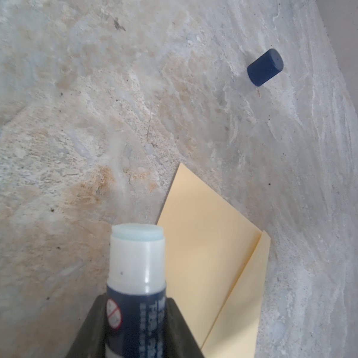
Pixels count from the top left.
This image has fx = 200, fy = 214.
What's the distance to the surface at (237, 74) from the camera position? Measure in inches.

9.7in

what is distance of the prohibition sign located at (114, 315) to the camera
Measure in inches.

2.8in

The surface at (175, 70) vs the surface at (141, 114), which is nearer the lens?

the surface at (141, 114)

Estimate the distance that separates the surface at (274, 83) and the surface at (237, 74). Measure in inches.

3.0in

